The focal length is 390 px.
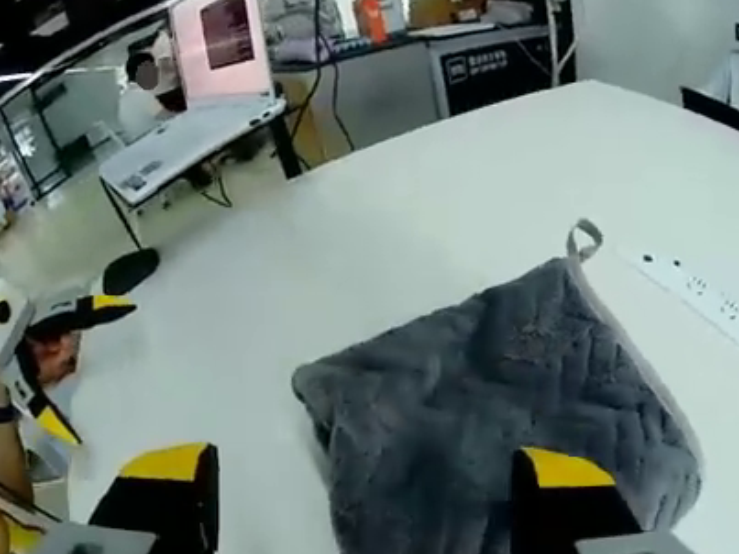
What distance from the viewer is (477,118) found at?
0.658 m

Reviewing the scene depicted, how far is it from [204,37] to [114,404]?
583 millimetres

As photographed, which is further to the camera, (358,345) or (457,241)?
(457,241)

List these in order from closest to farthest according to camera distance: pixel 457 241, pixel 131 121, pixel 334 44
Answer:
1. pixel 457 241
2. pixel 334 44
3. pixel 131 121

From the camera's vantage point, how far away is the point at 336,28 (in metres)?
3.447

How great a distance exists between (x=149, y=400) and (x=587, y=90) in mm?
966

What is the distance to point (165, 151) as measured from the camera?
506mm

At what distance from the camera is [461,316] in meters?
0.226

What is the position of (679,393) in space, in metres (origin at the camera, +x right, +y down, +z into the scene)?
(0.225, 0.086, 0.204)

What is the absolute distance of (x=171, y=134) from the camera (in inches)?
22.63

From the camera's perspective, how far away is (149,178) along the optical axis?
43.7 centimetres

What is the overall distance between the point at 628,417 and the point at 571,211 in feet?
0.971

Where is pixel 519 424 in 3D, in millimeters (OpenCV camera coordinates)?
(73, 72, 168)

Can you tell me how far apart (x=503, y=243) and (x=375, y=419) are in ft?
0.869

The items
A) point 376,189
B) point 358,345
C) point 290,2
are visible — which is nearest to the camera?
point 358,345

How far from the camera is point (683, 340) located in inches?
9.18

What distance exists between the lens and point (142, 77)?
2306 millimetres

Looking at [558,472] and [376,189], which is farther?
[376,189]

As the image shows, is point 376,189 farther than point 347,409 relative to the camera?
Yes

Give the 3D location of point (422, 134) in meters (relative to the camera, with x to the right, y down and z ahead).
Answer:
(0.094, -0.250, 0.644)

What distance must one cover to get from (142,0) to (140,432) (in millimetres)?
5837

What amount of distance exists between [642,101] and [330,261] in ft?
2.424

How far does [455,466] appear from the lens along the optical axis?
0.151 metres
